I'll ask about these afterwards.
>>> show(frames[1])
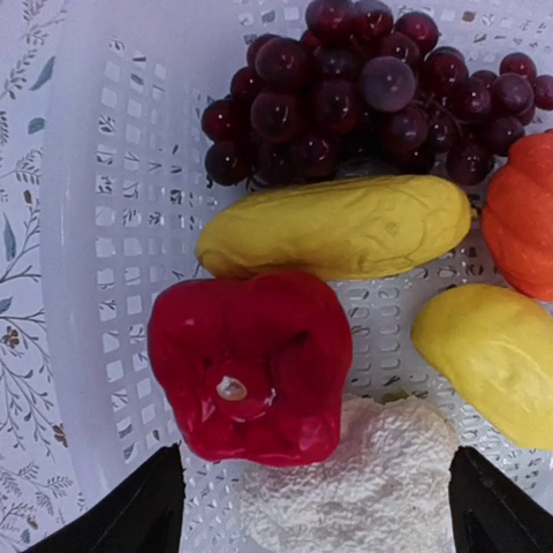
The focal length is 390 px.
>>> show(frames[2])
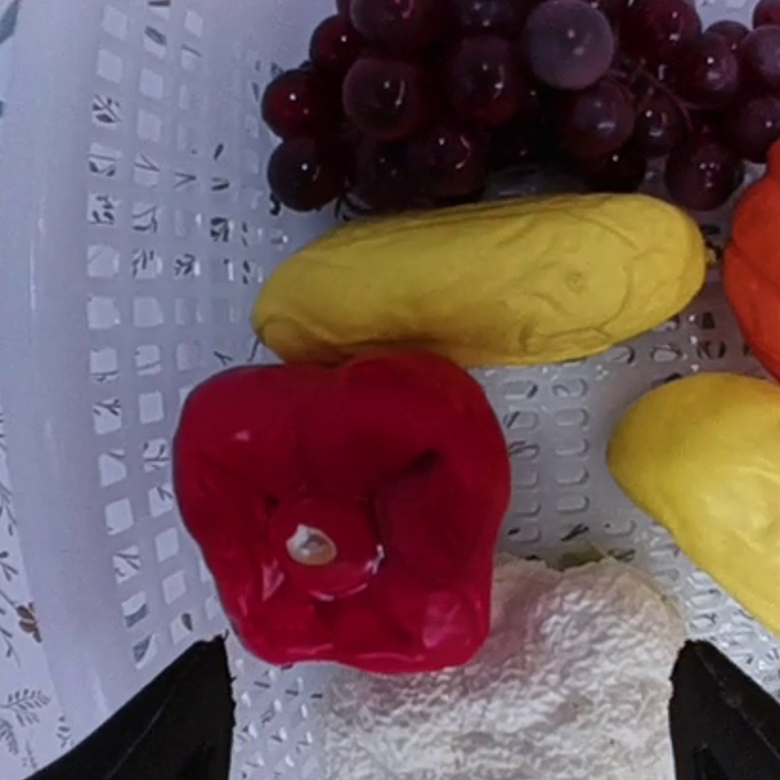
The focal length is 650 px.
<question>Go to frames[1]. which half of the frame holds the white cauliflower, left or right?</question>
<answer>right</answer>
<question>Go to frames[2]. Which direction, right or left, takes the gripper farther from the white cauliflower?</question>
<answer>left</answer>
